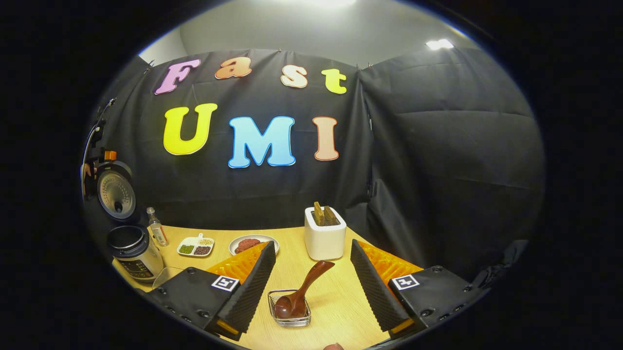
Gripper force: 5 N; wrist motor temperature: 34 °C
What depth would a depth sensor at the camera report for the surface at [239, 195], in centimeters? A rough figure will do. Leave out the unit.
77
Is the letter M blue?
Yes, it is blue.
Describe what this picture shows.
A two-fingered gripper reaches over a light wooden table with small dishes, containers and a spoon, in front of a black curtain with colorful letters.
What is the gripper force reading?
The gripper force reading is 5 N.
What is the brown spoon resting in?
The brown spoon is resting in a small square clear dish.
